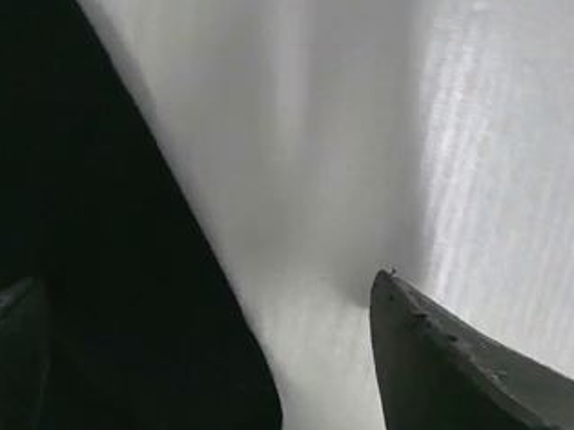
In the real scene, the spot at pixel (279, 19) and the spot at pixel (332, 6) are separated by 1 centimetre, point to point.
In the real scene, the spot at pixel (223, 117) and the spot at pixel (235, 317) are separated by 4 centimetres, point to point.
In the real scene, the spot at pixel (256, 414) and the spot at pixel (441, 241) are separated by 6 centimetres, point to point.
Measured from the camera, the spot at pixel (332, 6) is 13 centimetres away.
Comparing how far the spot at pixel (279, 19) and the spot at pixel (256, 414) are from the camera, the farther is the spot at pixel (256, 414).
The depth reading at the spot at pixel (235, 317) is 15 centimetres.
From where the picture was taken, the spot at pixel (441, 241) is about 15 centimetres away.
